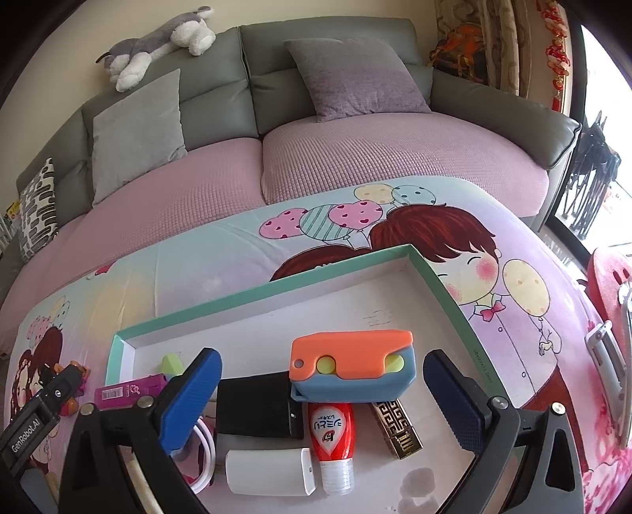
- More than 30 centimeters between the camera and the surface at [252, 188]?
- yes
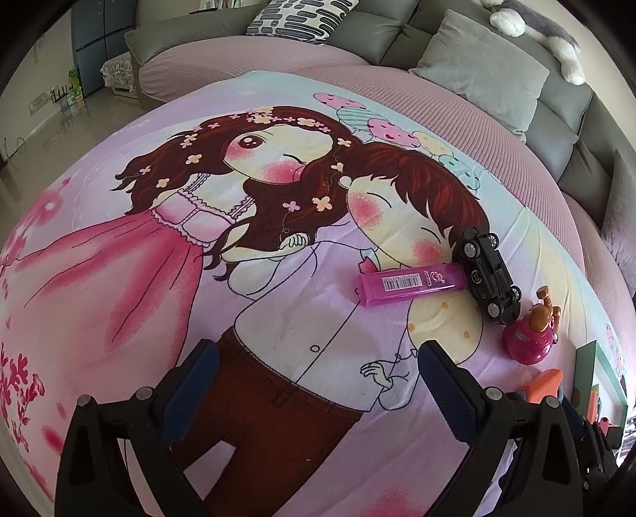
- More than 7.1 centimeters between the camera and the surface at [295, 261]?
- yes
